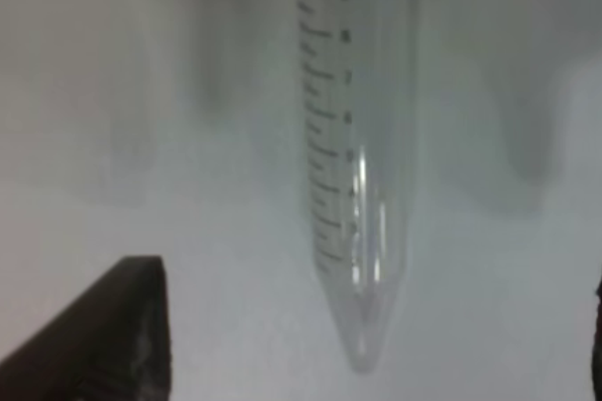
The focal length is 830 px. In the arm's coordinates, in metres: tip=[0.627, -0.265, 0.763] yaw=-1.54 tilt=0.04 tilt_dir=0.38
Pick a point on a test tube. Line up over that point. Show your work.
Test tube: at (355, 84)
Where the gripper would land: (376, 192)
Offset right in the image ≈ -0.003 m
Offset up in the image ≈ 0.021 m
Image right, in the arm's axes = (cos(yaw), sin(yaw)) = (cos(-1.54), sin(-1.54)) = (0.031, -1.000)
Image up, in the arm's axes = (-sin(yaw), cos(yaw)) = (1.000, 0.031)
Move = offset right * image right + offset up * image up = -0.003 * (0.031, -1.000) + 0.021 * (1.000, 0.031) = (0.021, 0.004) m
Goal = tip + move = (0.627, -0.265) + (0.021, 0.004) = (0.648, -0.261) m
Length of the move = sqrt(0.021^2 + 0.004^2) = 0.021 m
Lined up before moving (within 0.02 m)? 0.021 >= 0.02, so no
